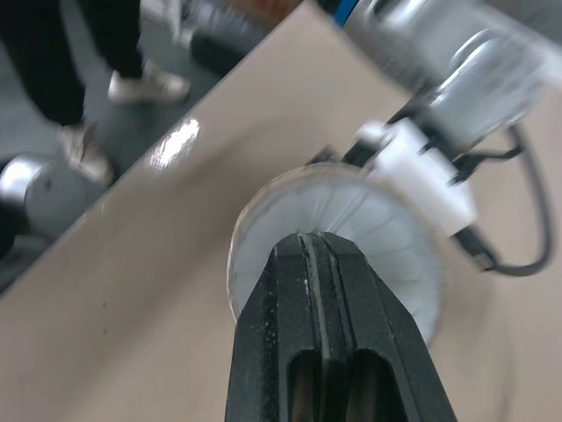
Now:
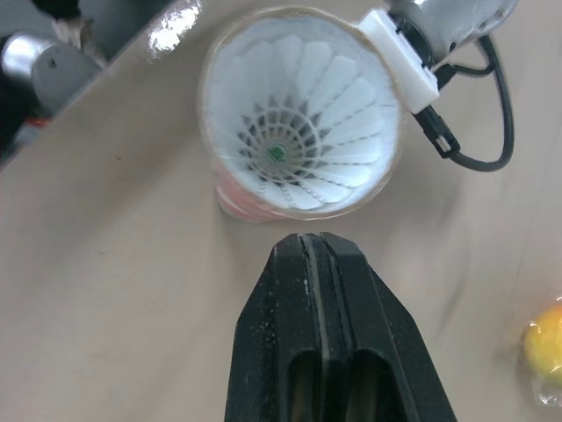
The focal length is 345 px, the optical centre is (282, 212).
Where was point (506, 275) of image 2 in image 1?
[549, 377]
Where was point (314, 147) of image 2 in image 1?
hidden
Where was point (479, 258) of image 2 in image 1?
[514, 357]
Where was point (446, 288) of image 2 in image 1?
[484, 396]
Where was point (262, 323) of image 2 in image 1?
on the gripper
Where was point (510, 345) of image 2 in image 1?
out of view
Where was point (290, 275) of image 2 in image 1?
on the gripper
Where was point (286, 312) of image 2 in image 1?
on the gripper
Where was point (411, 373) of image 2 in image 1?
on the gripper
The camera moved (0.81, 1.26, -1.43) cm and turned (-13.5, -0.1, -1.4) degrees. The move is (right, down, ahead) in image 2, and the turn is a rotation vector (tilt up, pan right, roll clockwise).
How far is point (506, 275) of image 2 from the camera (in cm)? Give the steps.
Same point in image 1: (549, 377)
Lens distortion: small
With the camera's turn undone = (549, 377) rotated by (13.5, 0.1, 1.4) degrees = (526, 292)
Shift in x = 526 - 506 = 20 px
Pixels from centre = 526 - 282 = 244 px
Depth = (focal length · move right - pixels from centre · move ahead) / shift = (345 · 0.81 - 244 · (-1.43)) / 20 = (279.45 - (-348.92)) / 20 = 628.37 / 20 = 31.4 cm
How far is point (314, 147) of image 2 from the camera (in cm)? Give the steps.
Same point in image 1: hidden, so can't triangulate
Depth ≈ 19.1 cm
